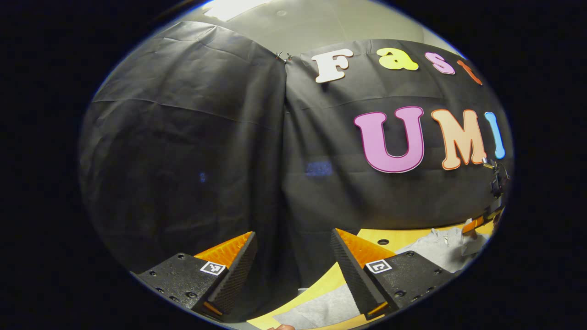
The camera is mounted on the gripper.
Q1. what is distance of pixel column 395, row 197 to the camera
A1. 54.4 cm

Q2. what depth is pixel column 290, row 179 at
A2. 78.3 cm

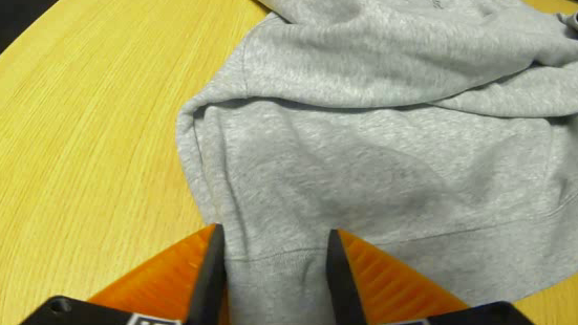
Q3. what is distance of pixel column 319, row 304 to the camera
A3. 13.1 cm

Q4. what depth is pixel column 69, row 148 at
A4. 18.0 cm

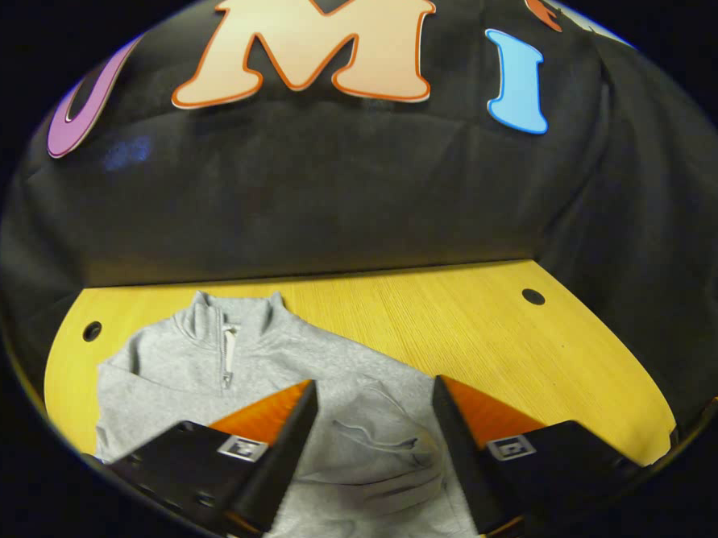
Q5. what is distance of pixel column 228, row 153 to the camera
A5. 29.3 cm

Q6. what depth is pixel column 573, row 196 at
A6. 41.5 cm

